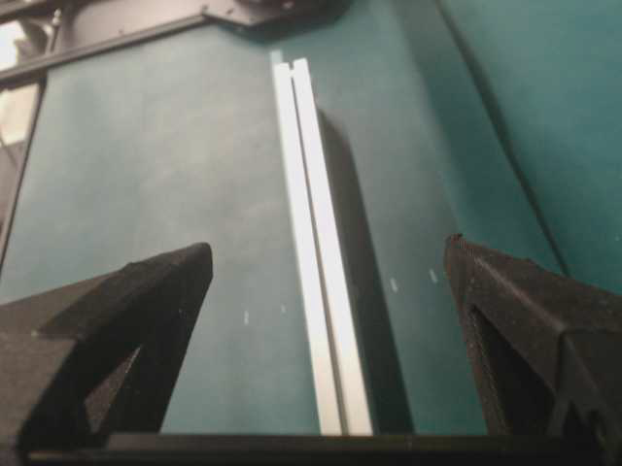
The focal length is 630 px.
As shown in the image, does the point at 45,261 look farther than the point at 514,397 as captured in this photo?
Yes

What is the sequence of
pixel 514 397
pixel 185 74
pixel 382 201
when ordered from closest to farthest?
pixel 514 397 < pixel 382 201 < pixel 185 74

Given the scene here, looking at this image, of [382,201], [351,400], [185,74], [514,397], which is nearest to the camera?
[514,397]

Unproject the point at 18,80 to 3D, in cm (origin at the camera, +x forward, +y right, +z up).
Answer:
(78.3, -35.8, 20.2)

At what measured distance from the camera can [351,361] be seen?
0.383 meters

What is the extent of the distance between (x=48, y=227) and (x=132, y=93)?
0.624ft

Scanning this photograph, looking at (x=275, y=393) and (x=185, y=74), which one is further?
(x=185, y=74)

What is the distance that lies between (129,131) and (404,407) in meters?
0.413

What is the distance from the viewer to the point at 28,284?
55.0 centimetres

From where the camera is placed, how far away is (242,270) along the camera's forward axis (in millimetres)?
506

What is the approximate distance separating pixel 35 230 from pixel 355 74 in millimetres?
342

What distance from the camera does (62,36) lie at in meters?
0.831

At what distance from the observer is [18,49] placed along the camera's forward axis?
2.833 ft

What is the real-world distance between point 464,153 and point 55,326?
1.562 ft

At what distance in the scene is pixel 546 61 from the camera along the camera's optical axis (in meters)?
0.582

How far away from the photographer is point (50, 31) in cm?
87.3

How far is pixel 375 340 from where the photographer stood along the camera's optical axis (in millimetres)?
441

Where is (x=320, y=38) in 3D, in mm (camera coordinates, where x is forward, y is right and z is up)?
(679, 14, 220)

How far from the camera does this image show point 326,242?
0.440 metres

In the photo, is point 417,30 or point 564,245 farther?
point 417,30

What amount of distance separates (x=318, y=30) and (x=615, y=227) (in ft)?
1.261

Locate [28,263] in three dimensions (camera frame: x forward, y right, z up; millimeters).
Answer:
(568, -250, -19)

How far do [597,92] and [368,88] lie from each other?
0.202m
